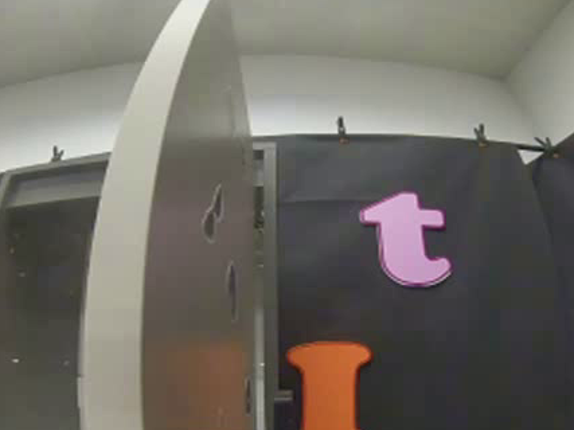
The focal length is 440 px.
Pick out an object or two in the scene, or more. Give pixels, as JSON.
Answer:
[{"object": "cabinet door", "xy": [161, 281]}]

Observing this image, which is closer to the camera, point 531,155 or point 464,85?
point 531,155

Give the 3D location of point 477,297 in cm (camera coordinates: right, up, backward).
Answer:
(45.1, -20.1, -95.6)

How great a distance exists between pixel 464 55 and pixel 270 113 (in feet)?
4.065

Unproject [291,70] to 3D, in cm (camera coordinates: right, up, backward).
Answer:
(2.0, 84.0, -210.2)

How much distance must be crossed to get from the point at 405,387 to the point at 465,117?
5.871 feet

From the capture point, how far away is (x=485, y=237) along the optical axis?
3.431 ft

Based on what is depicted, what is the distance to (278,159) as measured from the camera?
45.50 inches

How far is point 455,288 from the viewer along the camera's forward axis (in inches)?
38.03

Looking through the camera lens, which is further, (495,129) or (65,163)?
(495,129)

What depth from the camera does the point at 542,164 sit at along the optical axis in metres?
1.219

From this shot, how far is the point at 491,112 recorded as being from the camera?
7.273ft

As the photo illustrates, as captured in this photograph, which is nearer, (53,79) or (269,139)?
(269,139)

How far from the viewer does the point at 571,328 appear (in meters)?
0.904

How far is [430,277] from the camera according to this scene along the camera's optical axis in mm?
970

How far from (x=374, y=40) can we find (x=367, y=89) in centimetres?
34.8

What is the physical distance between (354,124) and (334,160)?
2.963 ft

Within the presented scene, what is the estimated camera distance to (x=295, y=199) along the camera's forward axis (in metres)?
1.072
